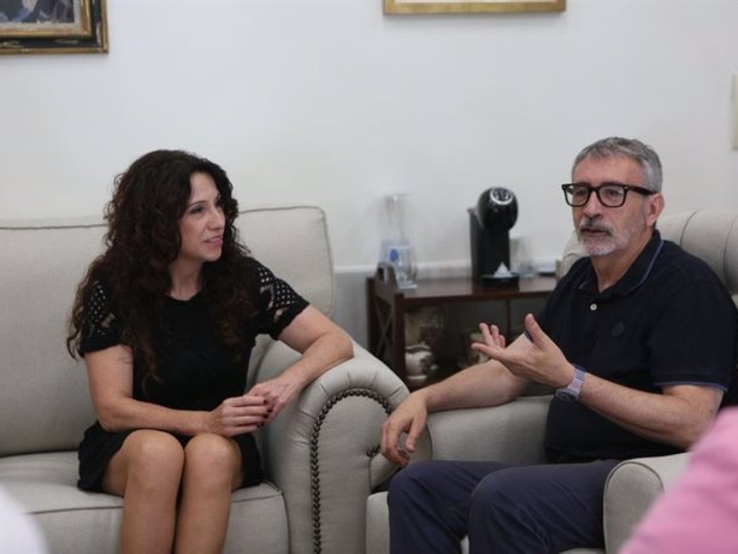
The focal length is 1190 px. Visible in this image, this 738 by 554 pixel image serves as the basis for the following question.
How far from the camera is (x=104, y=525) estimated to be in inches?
96.1

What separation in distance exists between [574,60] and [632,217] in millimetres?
1372

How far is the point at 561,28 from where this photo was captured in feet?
11.9

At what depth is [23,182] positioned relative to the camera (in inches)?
131

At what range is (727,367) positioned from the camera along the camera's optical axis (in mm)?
2214

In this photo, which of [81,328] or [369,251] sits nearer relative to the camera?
[81,328]

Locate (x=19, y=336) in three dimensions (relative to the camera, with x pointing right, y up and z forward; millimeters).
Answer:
(-846, -144, 2884)

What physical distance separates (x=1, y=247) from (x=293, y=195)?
3.00 feet

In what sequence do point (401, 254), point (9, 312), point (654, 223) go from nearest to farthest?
point (654, 223)
point (9, 312)
point (401, 254)

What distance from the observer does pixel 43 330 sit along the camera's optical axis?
9.54 ft

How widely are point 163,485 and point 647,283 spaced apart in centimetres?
105

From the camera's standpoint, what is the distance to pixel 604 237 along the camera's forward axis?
2392 millimetres

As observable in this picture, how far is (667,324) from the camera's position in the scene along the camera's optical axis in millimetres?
2245

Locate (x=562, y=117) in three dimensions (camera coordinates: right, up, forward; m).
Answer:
(0.60, 0.49, 3.66)

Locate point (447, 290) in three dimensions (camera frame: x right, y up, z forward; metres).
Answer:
(0.22, -0.04, 3.31)

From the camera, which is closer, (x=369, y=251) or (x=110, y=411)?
(x=110, y=411)

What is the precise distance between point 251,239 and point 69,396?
60 centimetres

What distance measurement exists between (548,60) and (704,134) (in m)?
0.57

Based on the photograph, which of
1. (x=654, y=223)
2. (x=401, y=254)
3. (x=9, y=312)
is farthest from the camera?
(x=401, y=254)

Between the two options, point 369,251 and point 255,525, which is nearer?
point 255,525

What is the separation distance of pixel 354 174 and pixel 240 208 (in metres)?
0.48

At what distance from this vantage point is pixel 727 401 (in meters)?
2.31

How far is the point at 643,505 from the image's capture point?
1.89 m
